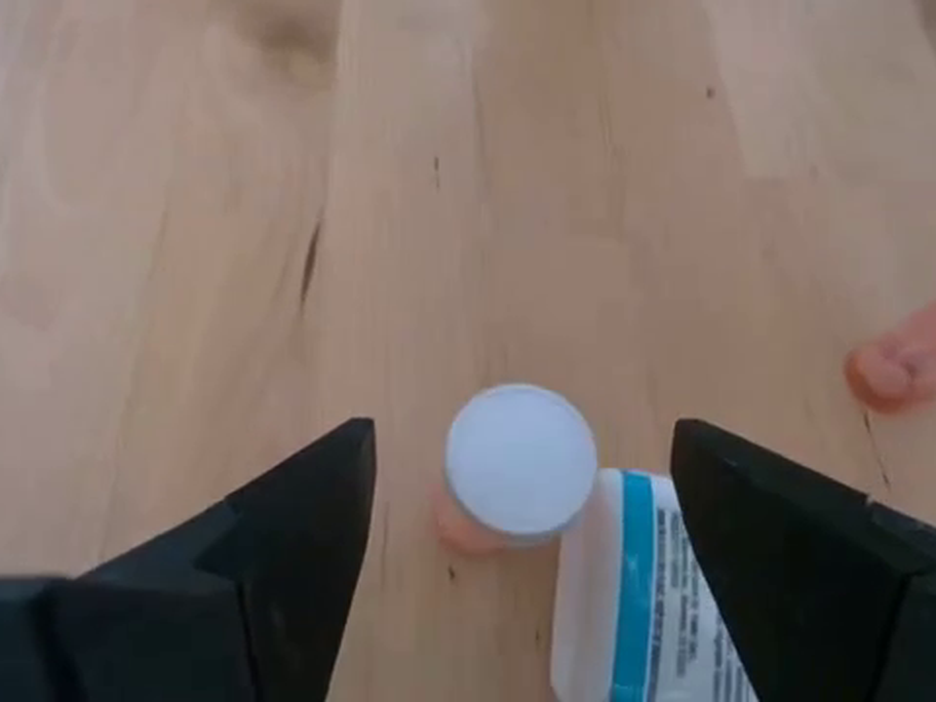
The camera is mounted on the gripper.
(1) A horizontal line sweeps up the photo from the bottom edge. Which of the pink bottle at pixel (517, 467) or the toppled white bottle at pixel (644, 595) does it touch first?
Solution: The toppled white bottle
(2) With pixel columns counted from the left edge, is the toppled white bottle at pixel (644, 595)'s column minus the centre column negative or positive?
Solution: Positive
